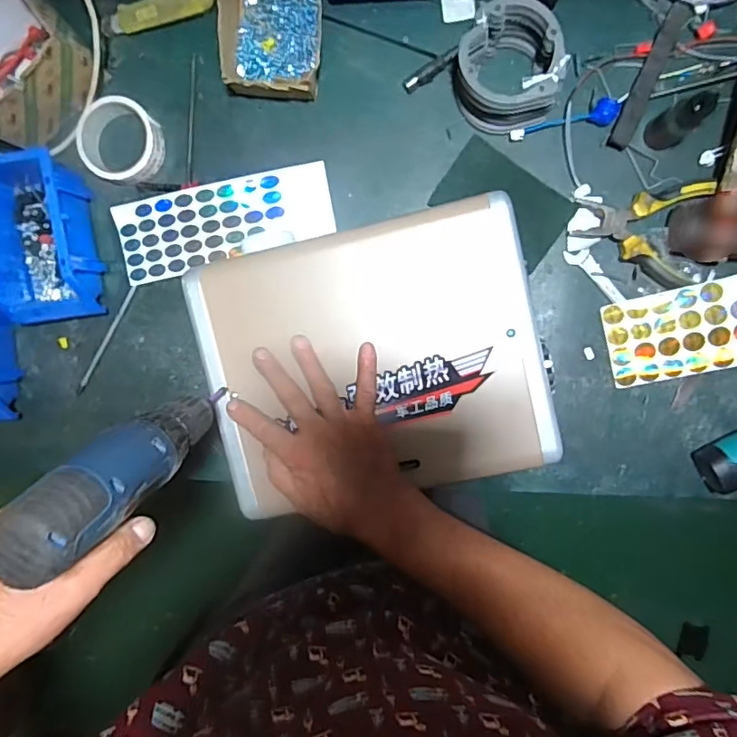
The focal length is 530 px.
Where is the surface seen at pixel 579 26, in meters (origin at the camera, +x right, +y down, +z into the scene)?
(0.228, -0.369, 0.570)

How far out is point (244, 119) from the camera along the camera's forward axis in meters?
0.631

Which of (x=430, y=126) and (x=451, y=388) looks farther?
(x=430, y=126)

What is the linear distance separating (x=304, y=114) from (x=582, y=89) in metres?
0.311

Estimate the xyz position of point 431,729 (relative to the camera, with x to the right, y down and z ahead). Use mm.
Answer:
(30, 167, 243)

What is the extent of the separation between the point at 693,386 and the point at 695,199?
0.674 ft

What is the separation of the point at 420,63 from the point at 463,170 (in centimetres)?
12.9

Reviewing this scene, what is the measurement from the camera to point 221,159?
2.092ft

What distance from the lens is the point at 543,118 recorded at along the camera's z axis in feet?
1.920

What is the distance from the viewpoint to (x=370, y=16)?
60.2 centimetres

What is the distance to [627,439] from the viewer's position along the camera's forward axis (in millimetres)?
621

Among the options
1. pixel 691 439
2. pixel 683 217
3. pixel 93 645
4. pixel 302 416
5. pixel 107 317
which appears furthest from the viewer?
pixel 93 645

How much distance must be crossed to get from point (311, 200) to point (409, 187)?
0.114 metres

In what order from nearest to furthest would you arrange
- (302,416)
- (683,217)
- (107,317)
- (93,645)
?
(302,416) < (683,217) < (107,317) < (93,645)

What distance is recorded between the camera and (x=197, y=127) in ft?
2.091

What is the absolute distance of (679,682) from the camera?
31.1 cm

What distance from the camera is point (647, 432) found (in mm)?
618

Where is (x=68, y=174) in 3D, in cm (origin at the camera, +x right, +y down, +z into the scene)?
(-35.9, -23.4, 64.5)

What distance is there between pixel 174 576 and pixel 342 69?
1.470 metres

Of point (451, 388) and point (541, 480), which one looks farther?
point (541, 480)

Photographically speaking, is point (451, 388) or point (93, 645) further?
point (93, 645)

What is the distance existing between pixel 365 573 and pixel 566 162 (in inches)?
19.30

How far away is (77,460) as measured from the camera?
34.3 cm
